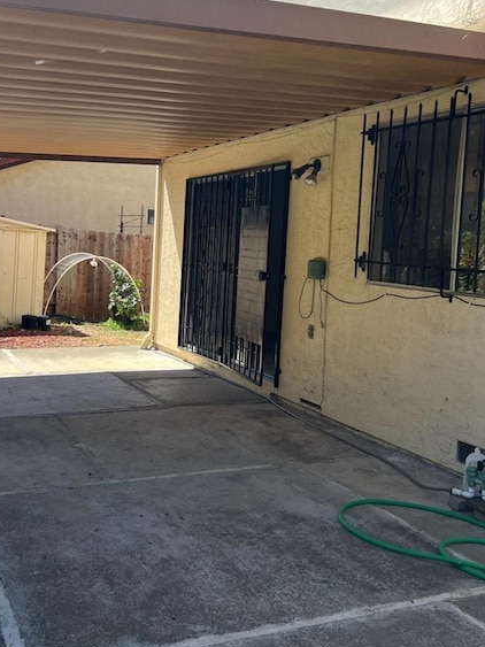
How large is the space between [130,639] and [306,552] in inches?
48.4

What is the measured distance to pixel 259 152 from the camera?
313 inches

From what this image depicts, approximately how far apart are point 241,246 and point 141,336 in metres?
5.10

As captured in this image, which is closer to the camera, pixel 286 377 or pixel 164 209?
pixel 286 377

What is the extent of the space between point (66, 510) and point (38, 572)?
82cm

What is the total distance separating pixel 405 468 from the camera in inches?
213

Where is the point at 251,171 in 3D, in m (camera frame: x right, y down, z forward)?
(0.10, -1.78, 8.09)

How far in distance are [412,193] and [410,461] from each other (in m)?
2.12

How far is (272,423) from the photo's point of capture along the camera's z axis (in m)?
6.68

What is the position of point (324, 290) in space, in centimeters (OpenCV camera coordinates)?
(79, -33, 676)

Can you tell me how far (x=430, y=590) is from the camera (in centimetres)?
350

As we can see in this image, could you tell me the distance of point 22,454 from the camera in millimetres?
5287

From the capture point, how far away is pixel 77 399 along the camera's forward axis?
7.22 meters

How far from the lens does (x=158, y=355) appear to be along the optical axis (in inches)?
418

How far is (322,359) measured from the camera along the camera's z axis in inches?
268

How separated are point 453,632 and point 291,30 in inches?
124

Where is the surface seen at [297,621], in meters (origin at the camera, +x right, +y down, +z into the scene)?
(0.23, 1.29, 3.15)

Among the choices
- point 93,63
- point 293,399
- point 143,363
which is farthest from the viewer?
point 143,363

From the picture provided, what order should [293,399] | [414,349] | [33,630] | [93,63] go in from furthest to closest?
[293,399]
[414,349]
[93,63]
[33,630]

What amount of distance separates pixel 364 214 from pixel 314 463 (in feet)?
7.28

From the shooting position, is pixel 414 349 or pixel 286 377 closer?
pixel 414 349

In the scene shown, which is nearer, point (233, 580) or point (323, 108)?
point (233, 580)

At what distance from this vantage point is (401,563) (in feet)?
12.4
